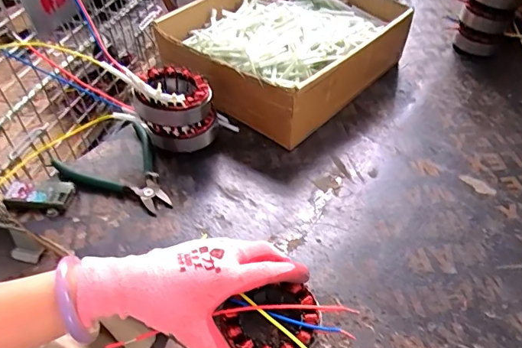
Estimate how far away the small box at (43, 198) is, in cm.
48.4
